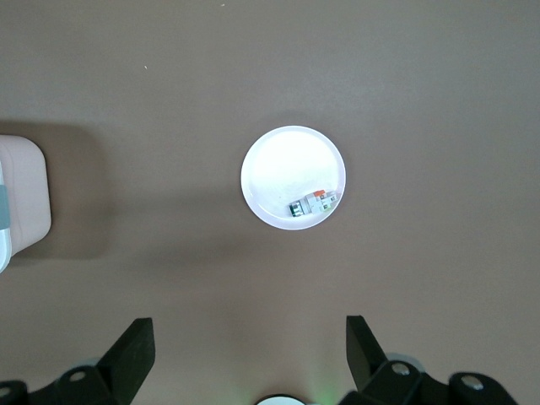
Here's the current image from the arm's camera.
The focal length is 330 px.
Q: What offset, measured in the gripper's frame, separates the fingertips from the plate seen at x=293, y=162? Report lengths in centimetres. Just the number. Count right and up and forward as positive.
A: 5.3, 8.4, 43.3
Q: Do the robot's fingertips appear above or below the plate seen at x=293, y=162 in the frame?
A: below
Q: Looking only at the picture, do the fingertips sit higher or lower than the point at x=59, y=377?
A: higher
